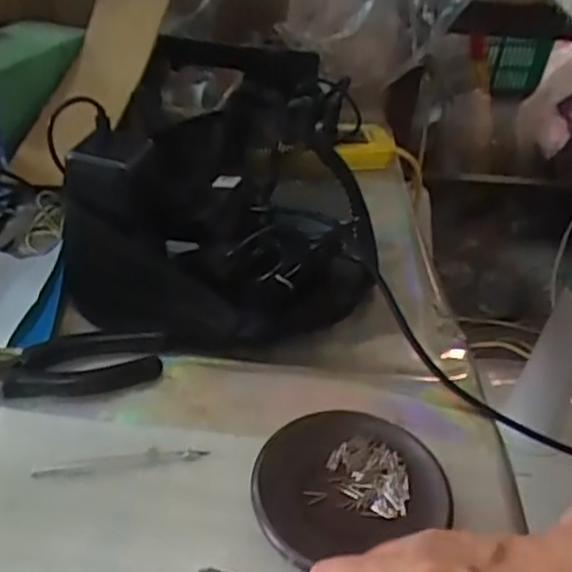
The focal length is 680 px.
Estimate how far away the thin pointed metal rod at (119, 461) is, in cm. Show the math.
Edges: (31, 475), (205, 450)
Real span ~ 10.9 cm
Span in pixels = sqrt((205 - 31)**2 + (475 - 450)**2) = 176 px
Depth = focal length * real span / span in pixels = 680 * 10.9 / 176 = 42.1 cm
